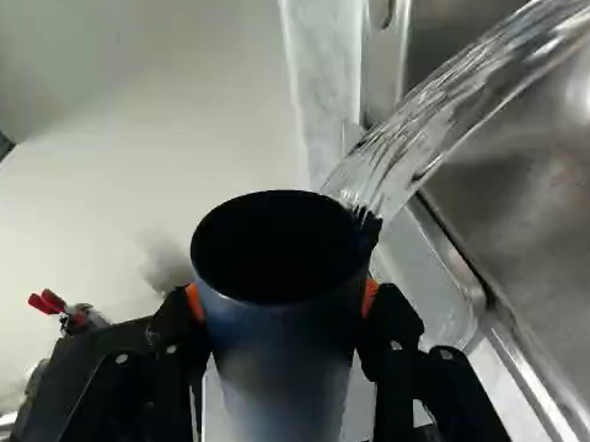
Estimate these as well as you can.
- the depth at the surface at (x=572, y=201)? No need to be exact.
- 28 cm or so.
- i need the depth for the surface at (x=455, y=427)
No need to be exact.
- The surface at (x=455, y=427) sits about 10 cm away.
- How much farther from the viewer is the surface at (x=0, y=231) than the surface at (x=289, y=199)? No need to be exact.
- 37 cm.
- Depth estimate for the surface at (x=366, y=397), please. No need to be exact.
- It's 39 cm away.
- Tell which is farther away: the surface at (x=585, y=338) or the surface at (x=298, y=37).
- The surface at (x=298, y=37), it's more distant.
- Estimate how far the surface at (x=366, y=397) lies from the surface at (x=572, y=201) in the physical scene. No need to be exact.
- They're about 32 cm apart.
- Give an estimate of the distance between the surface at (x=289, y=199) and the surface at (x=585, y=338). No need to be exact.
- Close to 24 cm.
